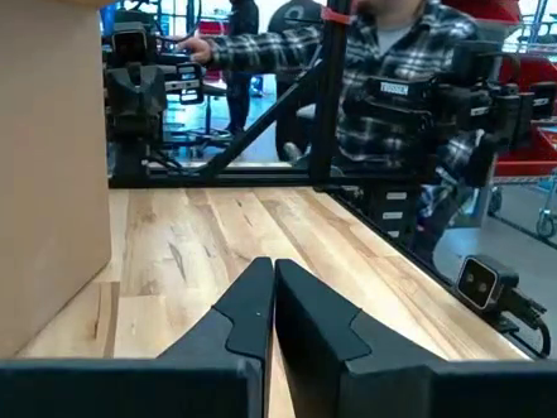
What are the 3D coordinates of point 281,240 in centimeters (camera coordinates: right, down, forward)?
(0.2, 4.4, 57.6)

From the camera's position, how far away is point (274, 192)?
0.765 meters

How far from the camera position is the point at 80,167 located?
37.4 cm

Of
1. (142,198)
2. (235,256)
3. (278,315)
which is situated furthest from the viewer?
(142,198)

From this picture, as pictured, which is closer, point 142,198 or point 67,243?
point 67,243

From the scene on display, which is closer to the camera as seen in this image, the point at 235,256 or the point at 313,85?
the point at 235,256

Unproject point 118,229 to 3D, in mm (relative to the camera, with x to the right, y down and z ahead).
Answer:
(-223, 28, 550)

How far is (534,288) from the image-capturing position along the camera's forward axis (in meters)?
2.104

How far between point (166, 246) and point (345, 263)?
0.230 meters

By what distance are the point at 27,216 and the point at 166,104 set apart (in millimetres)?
310

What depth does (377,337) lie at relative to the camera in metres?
0.066

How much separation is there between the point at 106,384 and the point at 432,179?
964mm

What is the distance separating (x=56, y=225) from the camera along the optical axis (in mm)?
345

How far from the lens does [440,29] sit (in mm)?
884

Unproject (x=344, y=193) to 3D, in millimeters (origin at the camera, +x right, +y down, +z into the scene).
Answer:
(127, -30, 824)

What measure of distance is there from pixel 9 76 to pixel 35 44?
4.2 centimetres

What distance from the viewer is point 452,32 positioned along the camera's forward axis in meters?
0.879

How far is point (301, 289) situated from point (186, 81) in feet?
1.846

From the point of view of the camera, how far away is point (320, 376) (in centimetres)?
6.8

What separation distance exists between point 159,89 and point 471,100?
0.599 m

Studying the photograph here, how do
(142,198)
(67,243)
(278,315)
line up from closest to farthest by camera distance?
(278,315), (67,243), (142,198)

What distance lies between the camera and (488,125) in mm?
826
